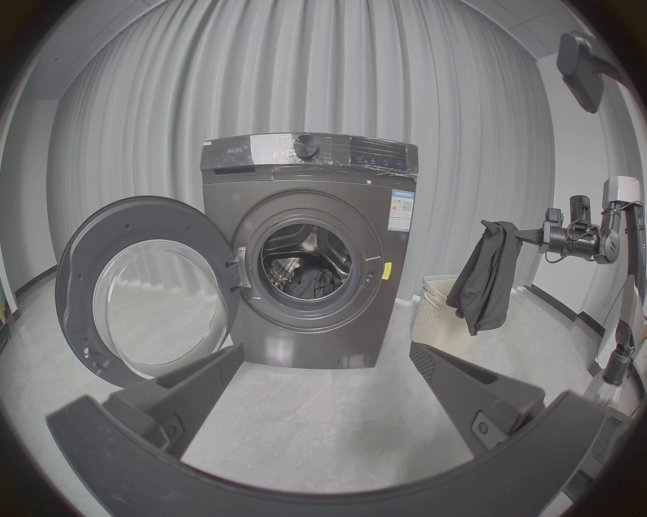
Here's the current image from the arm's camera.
How much distance separates the camera from the spot at (363, 187)?
Answer: 16.4 inches
So how far away from us is the spot at (430, 116) in this picture?
Answer: 29.7 inches
The spot at (426, 153) is how far from the camera?
Answer: 33.4 inches
When you look at this picture and think about how far things are from the camera, which would you say is nearer, the spot at (298, 145) or the spot at (398, 271)?
Answer: The spot at (298, 145)
How far is the spot at (426, 153) located from the spot at (363, 187)?
Answer: 31.6 inches
